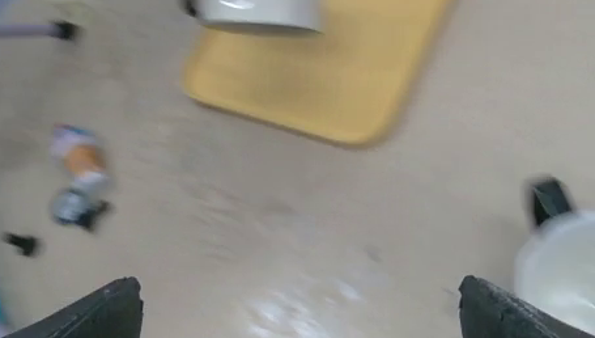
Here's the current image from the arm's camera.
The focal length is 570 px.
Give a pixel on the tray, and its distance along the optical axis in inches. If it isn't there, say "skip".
x=355, y=56, 20.8 in
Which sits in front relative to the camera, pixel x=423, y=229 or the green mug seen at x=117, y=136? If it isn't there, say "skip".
skip
